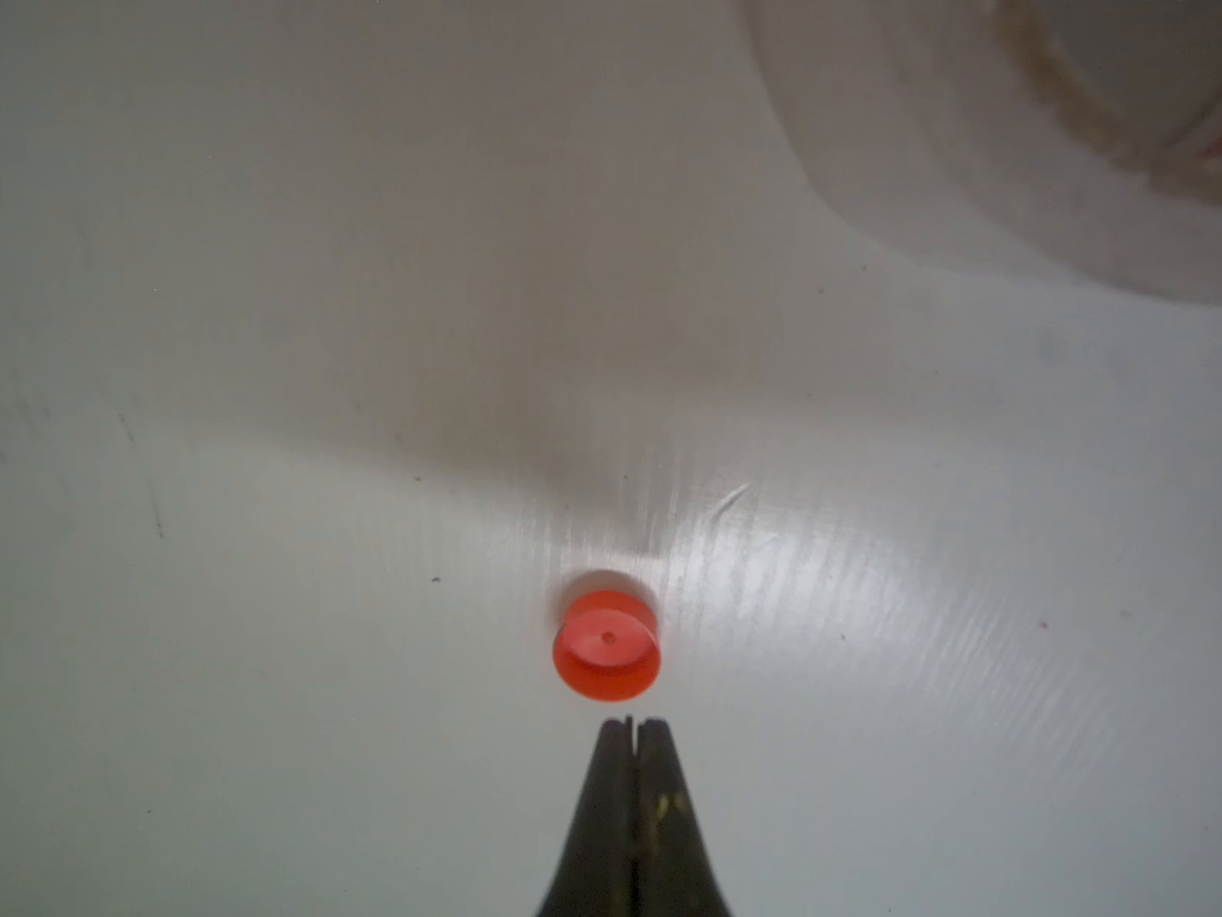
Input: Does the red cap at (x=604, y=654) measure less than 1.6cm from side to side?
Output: Nope.
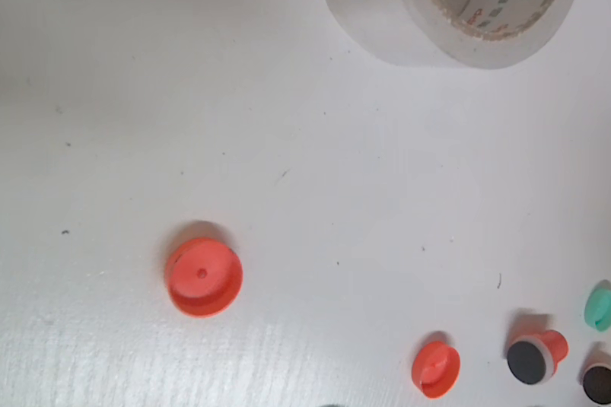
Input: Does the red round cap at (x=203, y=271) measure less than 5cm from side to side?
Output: Yep.
